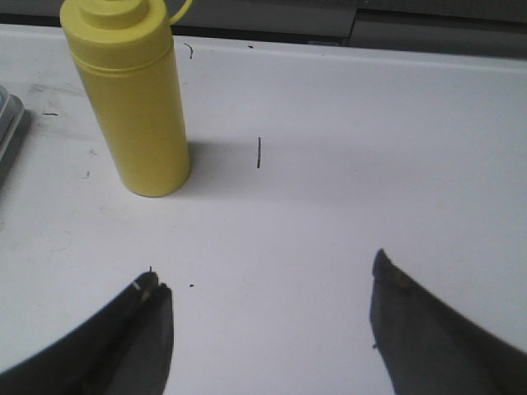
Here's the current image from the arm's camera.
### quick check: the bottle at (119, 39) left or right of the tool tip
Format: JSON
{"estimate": "left"}

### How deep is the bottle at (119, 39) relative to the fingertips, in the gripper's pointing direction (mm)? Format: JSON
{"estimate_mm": 142}

